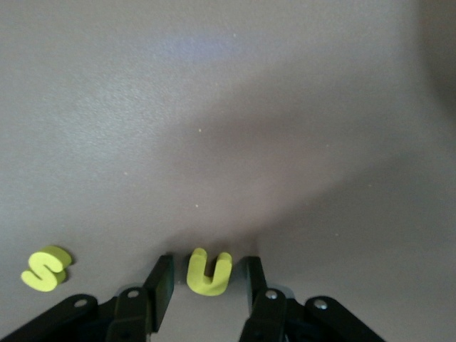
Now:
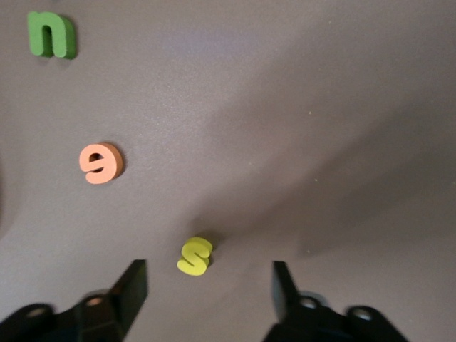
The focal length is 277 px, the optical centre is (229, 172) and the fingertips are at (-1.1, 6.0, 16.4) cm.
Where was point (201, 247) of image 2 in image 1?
[53, 260]
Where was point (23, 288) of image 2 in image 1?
out of view
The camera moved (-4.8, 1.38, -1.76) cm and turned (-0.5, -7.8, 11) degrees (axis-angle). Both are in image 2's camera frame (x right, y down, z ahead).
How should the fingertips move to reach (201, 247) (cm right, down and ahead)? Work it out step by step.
Match in image 1: (53, 260)
Lens distortion: small
With the camera's turn undone = (53, 260) rotated by (0.5, 7.8, -11) degrees = (120, 278)
Parallax in x = 120 - 201 = -81 px
Pixels from centre = 120 - 229 = -109 px
Depth = (focal length × move right - pixels from centre × move ahead) / parallax = (277 × (-4.8) - (-109) × (-1.76)) / (-81) = (-1329.6 - 191.84) / (-81) = -1521.44 / (-81) = 18.8 cm
Right of the camera = (x - centre x) × depth / focal length = (201 - 229) × 18.8 / 277 = -1.9 cm
Down from the camera = (y - centre y) × depth / focal length = (247 - 172) × 18.8 / 277 = 5.1 cm
From the fingertips = (right, down, depth) - fingertips = (-1.9, 5.1, 18.8) - (-1.1, 6.0, 16.4) = (-0.8, -0.9, 2.4) cm
Is that point where the fingertips would close? no
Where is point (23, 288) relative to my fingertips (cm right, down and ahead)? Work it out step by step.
Match in image 1: out of view, so can't triangulate
Estimated depth ≈ 21.7 cm
Right of the camera ≈ -16.4 cm
Down from the camera ≈ 9.2 cm
From the fingertips = (right, down, depth) - fingertips = (-16.4, 9.2, 21.7) - (-1.1, 6.0, 16.4) = (-15.3, 3.2, 5.3) cm
Is that point where the fingertips would close? no
